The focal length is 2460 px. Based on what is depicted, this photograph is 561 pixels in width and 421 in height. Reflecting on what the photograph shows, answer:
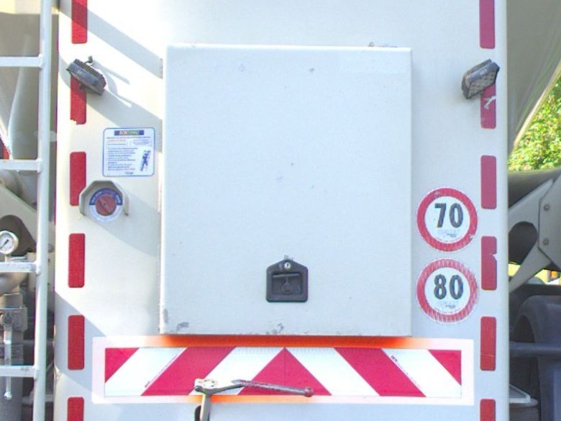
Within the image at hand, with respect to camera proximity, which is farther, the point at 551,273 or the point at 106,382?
the point at 551,273

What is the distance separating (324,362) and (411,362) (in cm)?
26

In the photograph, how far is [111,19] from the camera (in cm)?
747

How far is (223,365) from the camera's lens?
281 inches

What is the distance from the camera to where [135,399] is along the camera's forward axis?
7149 millimetres

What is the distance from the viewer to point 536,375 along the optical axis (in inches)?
326

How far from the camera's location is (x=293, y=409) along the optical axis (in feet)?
23.4

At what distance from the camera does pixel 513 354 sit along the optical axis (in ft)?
23.7

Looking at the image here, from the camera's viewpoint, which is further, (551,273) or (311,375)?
(551,273)

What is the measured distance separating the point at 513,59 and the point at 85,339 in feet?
4.95

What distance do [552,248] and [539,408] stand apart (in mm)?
1107

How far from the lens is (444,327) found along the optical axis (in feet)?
23.6

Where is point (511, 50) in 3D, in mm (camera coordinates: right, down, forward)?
(691, -473, 7343)

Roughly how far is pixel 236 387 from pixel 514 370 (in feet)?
2.72

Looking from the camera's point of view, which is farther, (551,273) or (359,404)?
(551,273)

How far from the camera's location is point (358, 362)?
7.15 metres

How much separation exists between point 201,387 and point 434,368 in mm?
683

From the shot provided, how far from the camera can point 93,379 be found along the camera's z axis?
23.6 ft

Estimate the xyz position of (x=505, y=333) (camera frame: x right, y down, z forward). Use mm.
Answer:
(666, 361, 7248)

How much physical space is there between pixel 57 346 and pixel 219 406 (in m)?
0.50

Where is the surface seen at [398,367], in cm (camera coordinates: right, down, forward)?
(34, 45, 715)
